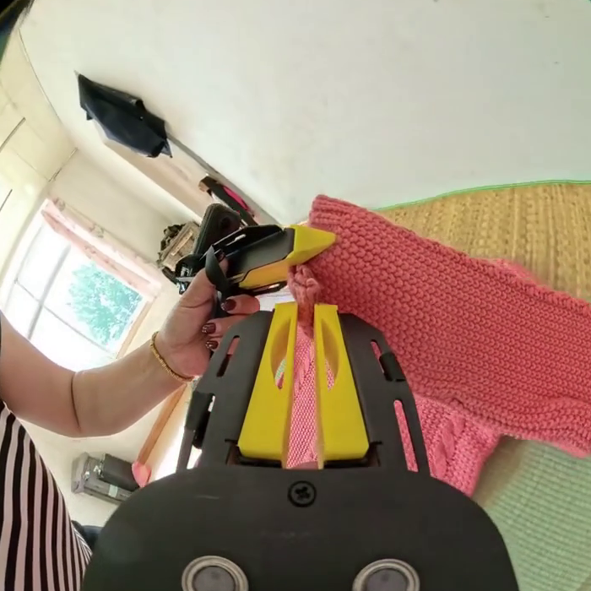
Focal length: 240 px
The spot at pixel (483, 474) sits 16.0 cm from the camera.
Comparing the spot at pixel (474, 490) and the spot at pixel (396, 490), the smaller distance from the camera belongs to the spot at pixel (396, 490).
The vector from the spot at pixel (474, 490) to the spot at pixel (292, 479) has a length of 27.4 cm.
Along the camera's viewing axis, the spot at pixel (486, 473) is 15.7 cm out.
The direct distance between the spot at pixel (486, 473) and the spot at pixel (483, 474) works out to 0.4 cm.
